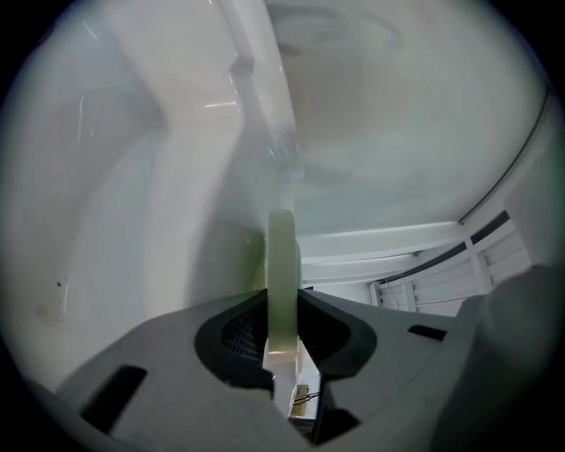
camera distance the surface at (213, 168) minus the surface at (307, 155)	-33.0 cm.
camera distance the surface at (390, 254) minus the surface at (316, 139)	66.2 cm.
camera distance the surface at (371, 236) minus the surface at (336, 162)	55.2 cm.
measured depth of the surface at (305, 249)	109.3 cm.
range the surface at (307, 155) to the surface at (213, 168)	41.1 cm.
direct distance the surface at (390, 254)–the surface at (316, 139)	125.5 cm.
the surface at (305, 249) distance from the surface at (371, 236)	57.0 cm.
